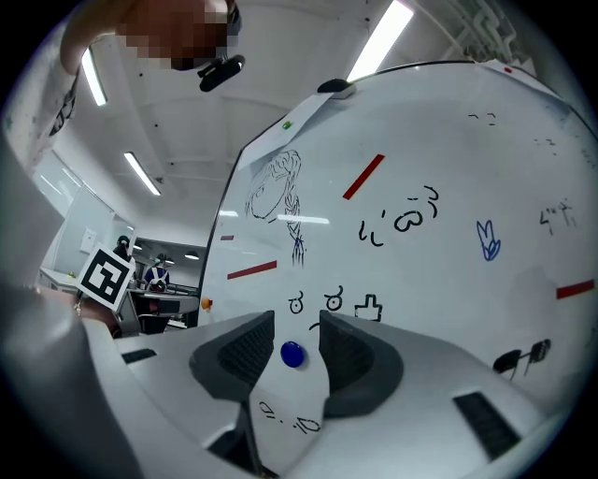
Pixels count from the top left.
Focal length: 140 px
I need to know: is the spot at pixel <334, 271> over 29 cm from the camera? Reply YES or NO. NO
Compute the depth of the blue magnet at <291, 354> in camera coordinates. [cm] 12.7
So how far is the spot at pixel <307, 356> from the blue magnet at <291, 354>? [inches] 0.7
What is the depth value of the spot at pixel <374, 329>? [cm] 7.0
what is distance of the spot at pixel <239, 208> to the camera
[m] 0.319
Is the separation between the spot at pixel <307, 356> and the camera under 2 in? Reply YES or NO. NO
